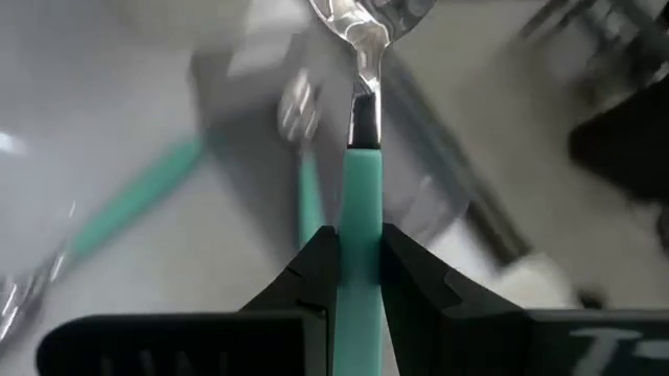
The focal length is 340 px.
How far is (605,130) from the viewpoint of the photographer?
6.035 feet

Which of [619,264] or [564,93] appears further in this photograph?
[564,93]

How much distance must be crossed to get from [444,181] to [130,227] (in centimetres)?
28.4

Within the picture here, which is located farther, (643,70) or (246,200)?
(643,70)

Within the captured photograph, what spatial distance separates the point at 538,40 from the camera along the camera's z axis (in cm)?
252.4

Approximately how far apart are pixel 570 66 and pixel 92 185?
3.118 metres

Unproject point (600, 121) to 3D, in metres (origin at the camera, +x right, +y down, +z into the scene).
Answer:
(1.504, -0.378, 1.907)

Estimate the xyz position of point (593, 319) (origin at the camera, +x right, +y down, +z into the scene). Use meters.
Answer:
(0.028, 0.014, 0.037)

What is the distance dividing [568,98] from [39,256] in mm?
2819

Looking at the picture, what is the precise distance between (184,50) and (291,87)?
4.39 inches

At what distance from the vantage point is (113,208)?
0.243 m

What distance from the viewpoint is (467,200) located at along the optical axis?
1.124 ft

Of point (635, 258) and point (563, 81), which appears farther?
point (563, 81)

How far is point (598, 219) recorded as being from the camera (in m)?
1.862

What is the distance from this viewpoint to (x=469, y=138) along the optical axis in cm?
176.0

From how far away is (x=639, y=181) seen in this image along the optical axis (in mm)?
1930

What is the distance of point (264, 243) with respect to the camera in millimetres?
275

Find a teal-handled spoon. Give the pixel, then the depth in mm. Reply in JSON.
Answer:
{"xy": [360, 188], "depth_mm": 98}
